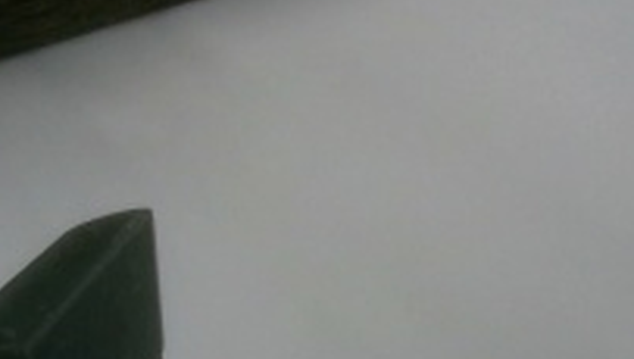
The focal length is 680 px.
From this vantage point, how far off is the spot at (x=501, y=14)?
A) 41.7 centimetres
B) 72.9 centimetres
A)
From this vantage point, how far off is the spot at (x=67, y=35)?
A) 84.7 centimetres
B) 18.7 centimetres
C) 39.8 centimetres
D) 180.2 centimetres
C)
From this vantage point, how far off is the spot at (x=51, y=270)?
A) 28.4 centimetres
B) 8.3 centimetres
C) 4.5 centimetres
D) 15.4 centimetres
B)
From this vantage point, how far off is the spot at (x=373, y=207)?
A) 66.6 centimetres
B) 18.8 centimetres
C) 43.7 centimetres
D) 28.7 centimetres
D)
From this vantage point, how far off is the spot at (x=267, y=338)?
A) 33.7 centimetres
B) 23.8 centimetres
B)
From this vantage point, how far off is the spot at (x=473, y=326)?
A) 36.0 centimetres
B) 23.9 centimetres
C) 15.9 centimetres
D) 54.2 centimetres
B)
